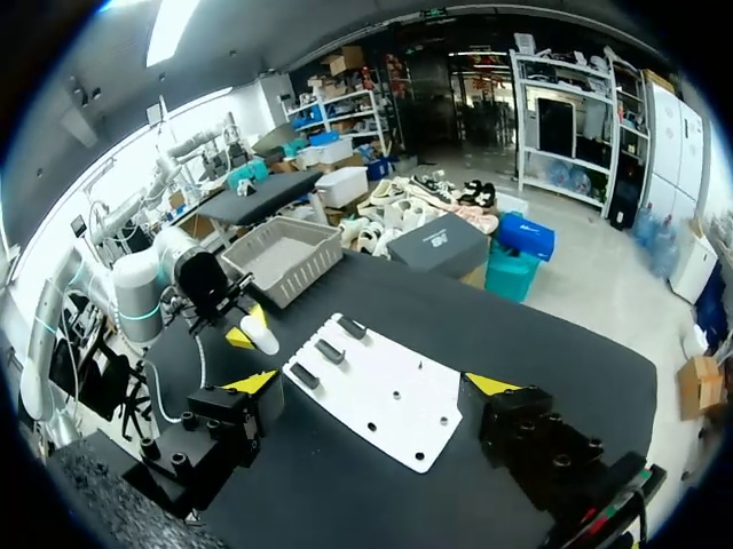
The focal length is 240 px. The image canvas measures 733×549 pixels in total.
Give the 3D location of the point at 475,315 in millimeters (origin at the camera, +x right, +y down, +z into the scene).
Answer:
(192, 51, 414)

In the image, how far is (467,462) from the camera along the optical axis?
0.786 feet

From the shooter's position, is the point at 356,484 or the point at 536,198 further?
the point at 536,198

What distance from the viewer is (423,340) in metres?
0.402

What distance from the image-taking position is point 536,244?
1048mm

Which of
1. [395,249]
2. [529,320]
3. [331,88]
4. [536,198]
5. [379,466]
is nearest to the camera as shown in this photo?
[379,466]

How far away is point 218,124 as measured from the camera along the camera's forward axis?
0.965m

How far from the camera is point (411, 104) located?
3.023m

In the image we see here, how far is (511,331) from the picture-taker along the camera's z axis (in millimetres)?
370

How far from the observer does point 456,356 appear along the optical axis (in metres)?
0.365

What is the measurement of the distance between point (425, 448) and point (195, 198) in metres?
3.366

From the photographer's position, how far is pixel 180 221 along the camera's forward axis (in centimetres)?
213.8

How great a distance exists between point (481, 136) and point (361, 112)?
229.5 cm

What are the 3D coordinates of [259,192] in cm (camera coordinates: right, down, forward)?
(-79.3, -67.1, 148.6)

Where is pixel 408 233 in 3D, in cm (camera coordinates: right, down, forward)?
(13.5, -19.6, 86.3)

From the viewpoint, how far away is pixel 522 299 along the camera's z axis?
1.252 metres

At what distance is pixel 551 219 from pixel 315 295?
8.042 ft

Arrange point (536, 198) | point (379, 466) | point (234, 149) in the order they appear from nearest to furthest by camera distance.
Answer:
point (379, 466) → point (234, 149) → point (536, 198)

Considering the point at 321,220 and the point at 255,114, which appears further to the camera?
the point at 255,114

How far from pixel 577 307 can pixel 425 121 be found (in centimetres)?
441.2

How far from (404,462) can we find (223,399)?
0.938 feet

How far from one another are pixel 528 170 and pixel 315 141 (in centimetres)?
264.7

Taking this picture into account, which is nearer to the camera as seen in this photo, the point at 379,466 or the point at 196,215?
the point at 379,466
